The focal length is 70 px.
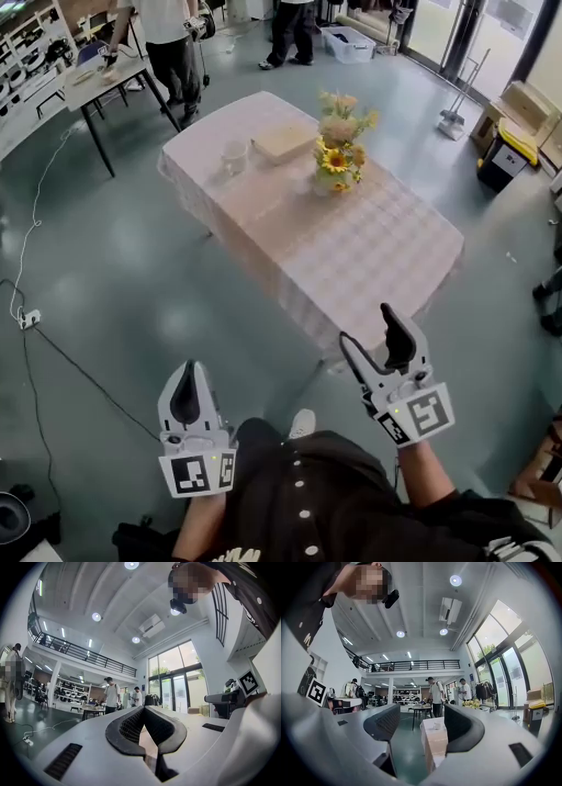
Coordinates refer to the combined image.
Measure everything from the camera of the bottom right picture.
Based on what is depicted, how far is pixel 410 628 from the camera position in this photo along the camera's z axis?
462.2 centimetres

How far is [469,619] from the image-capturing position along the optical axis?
249.8 cm

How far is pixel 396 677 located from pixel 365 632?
16.698 feet

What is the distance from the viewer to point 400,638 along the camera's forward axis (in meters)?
5.397

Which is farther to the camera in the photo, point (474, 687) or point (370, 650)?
point (370, 650)

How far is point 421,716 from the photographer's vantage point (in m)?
2.951

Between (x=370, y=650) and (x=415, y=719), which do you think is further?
(x=370, y=650)

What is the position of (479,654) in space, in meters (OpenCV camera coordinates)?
(3.331, -1.050, 2.968)

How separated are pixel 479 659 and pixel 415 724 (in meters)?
4.602

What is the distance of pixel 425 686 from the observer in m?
7.883

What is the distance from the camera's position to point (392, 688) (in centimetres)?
409.0

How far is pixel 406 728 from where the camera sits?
6.038ft

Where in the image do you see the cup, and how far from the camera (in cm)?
(437,725), 60.4 cm

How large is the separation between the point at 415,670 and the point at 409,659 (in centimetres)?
380.7

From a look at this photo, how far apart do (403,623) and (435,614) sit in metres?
2.398

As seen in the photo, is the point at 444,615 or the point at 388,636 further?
the point at 388,636

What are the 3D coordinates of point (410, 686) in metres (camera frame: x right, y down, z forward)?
(-1.290, 1.662, 7.408)

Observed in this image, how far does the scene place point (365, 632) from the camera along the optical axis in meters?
4.269
